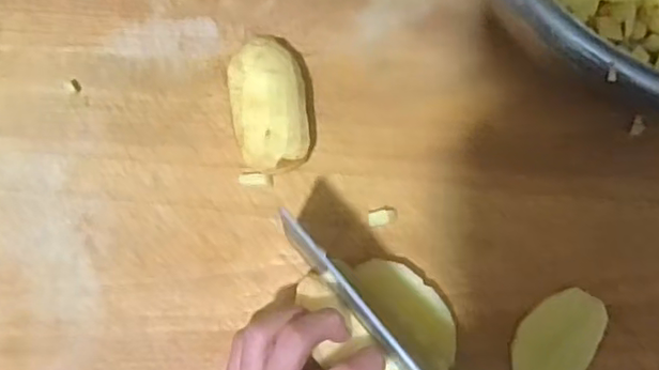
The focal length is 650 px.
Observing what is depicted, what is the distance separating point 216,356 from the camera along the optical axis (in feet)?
1.356

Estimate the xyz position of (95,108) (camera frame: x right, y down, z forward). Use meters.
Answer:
(-0.161, -0.053, 0.444)

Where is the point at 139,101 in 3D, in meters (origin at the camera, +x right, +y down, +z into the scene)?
(-0.132, -0.058, 0.448)

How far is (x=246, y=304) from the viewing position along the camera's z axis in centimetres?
42.2

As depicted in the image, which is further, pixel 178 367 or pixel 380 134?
pixel 380 134

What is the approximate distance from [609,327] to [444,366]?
0.117 meters

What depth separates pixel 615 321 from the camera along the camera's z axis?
42.5 centimetres

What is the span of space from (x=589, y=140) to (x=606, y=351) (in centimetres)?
14.3

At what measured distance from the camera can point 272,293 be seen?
1.389 feet

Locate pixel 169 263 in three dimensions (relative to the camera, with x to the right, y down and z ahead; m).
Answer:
(-0.105, 0.052, 0.425)

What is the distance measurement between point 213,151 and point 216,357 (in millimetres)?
137

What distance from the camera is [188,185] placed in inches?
17.22

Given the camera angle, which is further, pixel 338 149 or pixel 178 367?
pixel 338 149

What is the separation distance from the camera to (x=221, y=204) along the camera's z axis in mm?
437

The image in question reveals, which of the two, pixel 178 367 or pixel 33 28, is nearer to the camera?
pixel 178 367

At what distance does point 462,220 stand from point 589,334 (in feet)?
0.349

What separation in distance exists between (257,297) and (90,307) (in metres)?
0.107

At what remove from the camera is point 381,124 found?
0.458 m

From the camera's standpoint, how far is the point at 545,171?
17.60 inches

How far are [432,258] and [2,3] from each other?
35.2cm

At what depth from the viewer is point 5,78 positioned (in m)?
0.446
